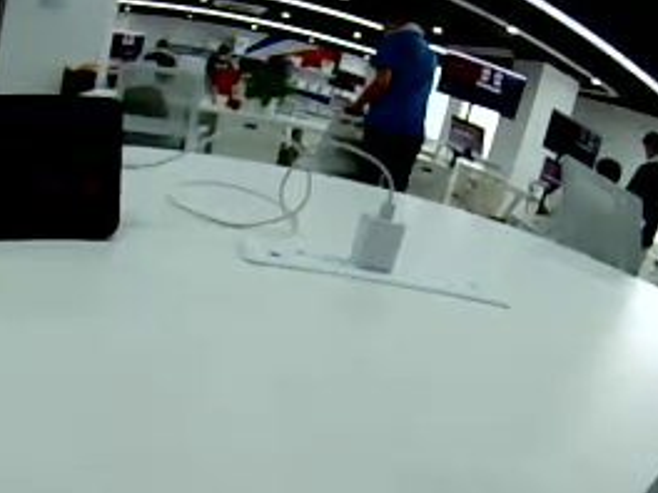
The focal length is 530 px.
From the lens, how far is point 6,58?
4168 mm

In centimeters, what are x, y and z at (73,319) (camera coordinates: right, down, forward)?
(-15.1, 3.7, 28.7)

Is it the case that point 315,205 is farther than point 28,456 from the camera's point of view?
Yes

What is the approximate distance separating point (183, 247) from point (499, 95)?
4.342 m

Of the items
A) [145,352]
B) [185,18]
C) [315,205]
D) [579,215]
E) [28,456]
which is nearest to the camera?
[28,456]

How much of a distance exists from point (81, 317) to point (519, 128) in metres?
6.399

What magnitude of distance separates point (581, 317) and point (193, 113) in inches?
108.21

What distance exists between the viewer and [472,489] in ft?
0.766

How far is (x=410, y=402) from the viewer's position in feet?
0.983

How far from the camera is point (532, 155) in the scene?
595.9cm

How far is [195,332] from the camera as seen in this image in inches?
12.19

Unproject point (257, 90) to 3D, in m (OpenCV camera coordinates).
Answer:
(-0.486, -1.167, 3.776)

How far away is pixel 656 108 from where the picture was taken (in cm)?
548.7

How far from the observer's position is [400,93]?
2.998 m

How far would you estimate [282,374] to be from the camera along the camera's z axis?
28.9 centimetres

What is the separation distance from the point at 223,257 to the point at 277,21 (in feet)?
20.694

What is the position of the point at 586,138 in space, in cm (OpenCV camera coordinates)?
(224.3, -109.6, 426.8)

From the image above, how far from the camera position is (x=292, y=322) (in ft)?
1.179

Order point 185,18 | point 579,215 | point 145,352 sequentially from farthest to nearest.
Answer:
point 185,18 → point 579,215 → point 145,352

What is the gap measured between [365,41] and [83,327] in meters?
6.532

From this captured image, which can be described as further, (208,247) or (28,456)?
(208,247)

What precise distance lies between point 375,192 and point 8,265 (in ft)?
2.538

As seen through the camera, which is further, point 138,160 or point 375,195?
point 375,195
